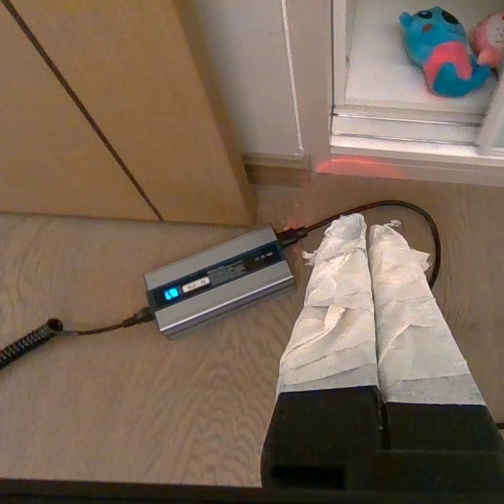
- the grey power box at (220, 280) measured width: 10.6 cm
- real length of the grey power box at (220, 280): 21.7 cm
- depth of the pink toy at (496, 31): 79.0 cm
